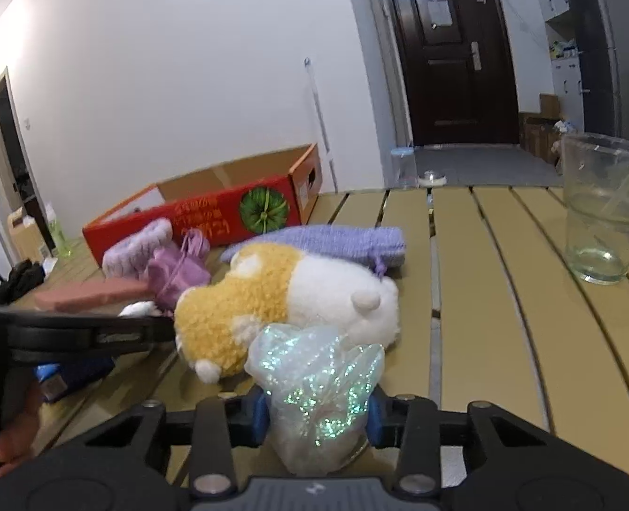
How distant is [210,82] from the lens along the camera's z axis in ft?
5.142

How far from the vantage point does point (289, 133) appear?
5.230 feet

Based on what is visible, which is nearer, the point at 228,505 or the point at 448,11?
the point at 228,505

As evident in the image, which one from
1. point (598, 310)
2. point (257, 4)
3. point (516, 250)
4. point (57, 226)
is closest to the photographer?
point (598, 310)

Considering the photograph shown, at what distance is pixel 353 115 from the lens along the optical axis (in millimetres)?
1478

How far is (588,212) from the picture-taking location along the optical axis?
194 millimetres

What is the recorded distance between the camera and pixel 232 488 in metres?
0.051

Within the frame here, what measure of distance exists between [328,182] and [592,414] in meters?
1.592

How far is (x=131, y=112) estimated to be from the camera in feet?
5.795

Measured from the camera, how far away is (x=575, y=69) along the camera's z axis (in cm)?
210.1

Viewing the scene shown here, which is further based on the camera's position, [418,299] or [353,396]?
[418,299]

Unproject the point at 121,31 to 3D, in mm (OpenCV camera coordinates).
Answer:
(-1127, -1375, 1519)

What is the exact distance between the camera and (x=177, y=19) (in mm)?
1427

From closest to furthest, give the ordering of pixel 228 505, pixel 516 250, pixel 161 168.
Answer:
pixel 228 505 < pixel 516 250 < pixel 161 168

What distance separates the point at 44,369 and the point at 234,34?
1690 millimetres

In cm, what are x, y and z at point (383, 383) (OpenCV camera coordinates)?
(3.7, 6.8, 17.6)

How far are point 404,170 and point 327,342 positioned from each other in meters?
1.601

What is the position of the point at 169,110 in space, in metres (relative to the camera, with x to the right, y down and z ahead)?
(-0.792, -0.820, 1.698)

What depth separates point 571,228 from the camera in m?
0.221

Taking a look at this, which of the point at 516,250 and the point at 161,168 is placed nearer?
the point at 516,250

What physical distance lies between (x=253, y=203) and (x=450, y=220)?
215 millimetres

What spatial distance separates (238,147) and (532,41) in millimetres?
3189

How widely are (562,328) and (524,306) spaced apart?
33 millimetres
